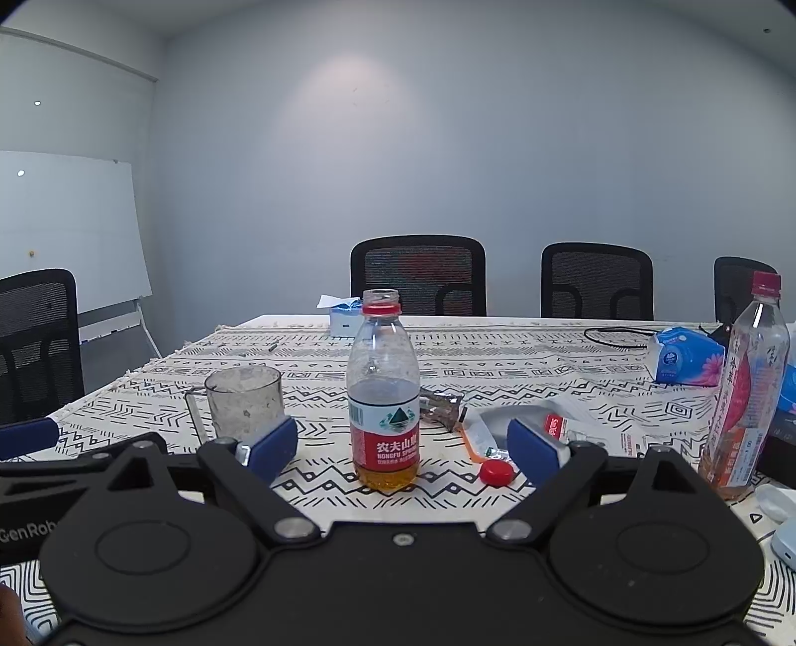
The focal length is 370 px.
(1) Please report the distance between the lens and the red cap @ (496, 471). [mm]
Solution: About 321 mm from the camera.
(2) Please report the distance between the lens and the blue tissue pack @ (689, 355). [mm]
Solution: About 489 mm from the camera.
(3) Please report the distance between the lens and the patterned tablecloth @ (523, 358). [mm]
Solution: About 700 mm from the camera.
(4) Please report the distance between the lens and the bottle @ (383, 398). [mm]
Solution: About 302 mm from the camera.
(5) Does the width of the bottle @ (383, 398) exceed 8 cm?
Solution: No
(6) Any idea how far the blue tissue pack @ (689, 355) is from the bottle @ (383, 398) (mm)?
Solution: approx 535 mm
